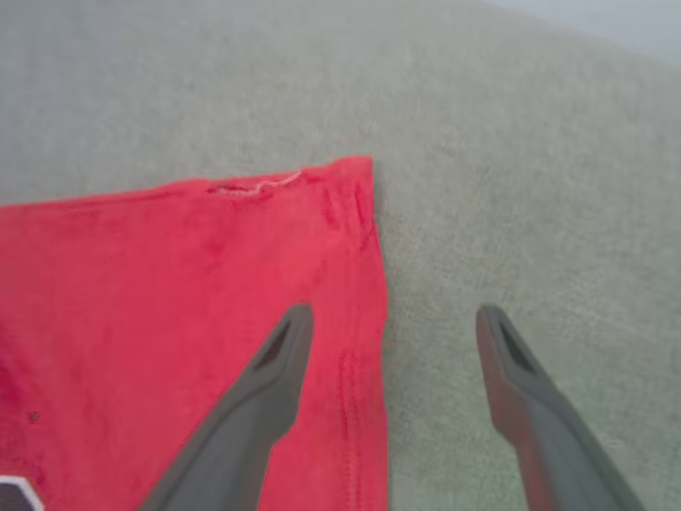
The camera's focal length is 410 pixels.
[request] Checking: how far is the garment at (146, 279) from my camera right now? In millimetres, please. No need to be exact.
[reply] 212mm.
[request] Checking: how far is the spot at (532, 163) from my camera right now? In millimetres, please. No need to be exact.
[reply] 209mm.
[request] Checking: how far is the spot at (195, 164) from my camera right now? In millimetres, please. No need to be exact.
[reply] 227mm.
